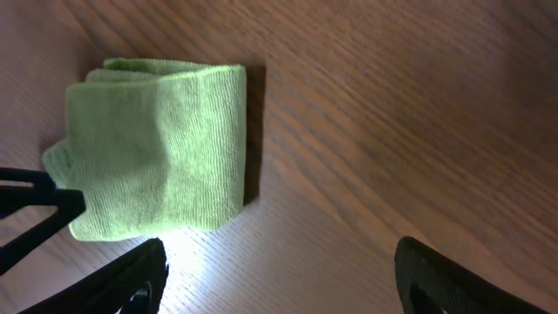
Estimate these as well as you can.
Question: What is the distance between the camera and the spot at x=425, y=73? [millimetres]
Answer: 216 mm

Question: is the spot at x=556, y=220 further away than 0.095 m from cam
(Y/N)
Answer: Y

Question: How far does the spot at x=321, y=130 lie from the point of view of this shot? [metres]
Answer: 0.227 m

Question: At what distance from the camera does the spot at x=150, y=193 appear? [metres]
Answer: 0.219 m

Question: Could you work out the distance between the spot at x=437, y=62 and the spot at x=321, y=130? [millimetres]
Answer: 102 mm

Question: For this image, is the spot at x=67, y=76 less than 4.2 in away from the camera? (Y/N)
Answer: N

